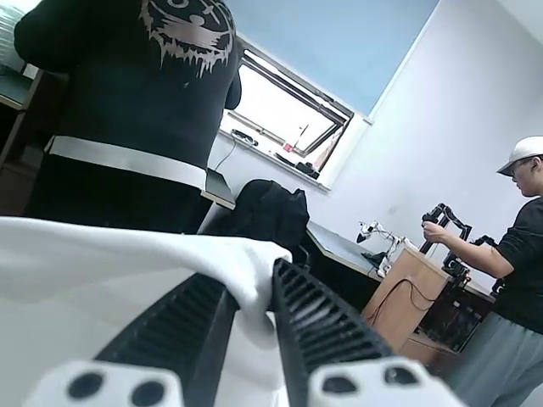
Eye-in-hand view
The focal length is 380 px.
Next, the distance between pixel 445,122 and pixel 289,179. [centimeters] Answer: 118.5
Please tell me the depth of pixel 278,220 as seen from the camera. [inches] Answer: 86.6
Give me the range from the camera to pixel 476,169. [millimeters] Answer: 2886
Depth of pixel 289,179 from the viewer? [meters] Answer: 2.597
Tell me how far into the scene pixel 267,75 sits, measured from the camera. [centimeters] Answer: 236.9
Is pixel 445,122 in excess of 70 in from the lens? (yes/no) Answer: yes
